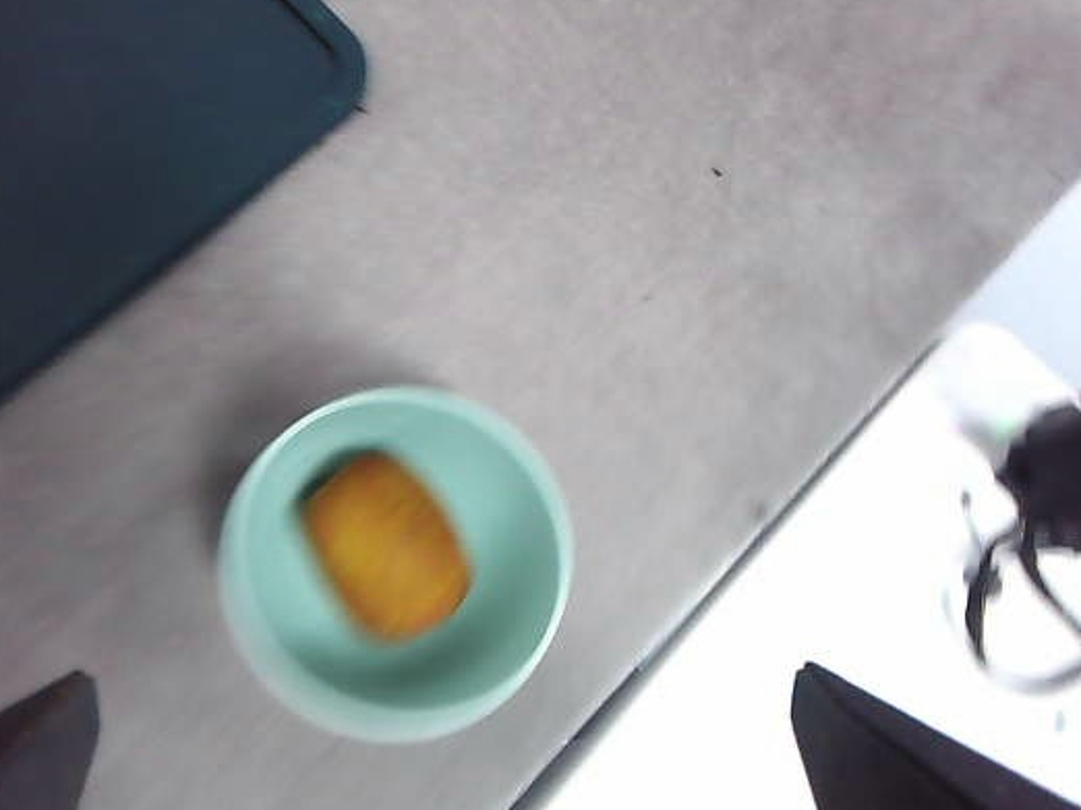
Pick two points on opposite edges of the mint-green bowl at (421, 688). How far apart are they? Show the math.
Physical span ≈ 12.7 cm
Edge pixels: (395, 388), (395, 740)
Span in the image = 740 − 388 = 352 px
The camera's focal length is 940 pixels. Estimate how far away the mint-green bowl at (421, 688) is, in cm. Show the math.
Depth = focal length × physical span / span in the image = 940 × 12.7 / 352 = 33.9 cm
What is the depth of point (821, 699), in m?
0.11
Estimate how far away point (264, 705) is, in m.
0.36
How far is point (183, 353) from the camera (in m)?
0.38
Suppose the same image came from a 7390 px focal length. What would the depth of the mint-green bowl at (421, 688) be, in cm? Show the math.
Depth = focal length × physical span / span in the image = 7390 × 12.7 / 352 = 266.6 cm
